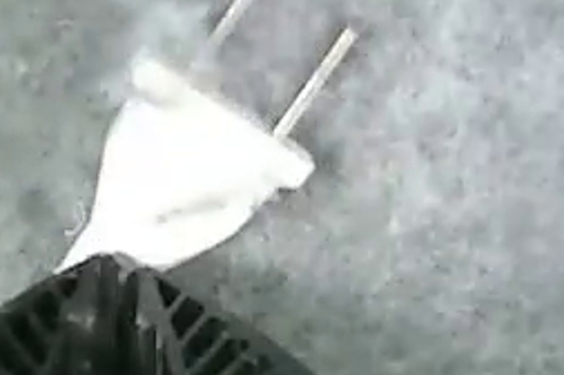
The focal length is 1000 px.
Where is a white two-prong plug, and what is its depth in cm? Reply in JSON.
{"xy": [190, 157], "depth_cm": 12.7}
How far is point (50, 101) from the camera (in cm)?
12.5
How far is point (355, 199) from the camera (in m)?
0.127
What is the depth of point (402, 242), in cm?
12.7
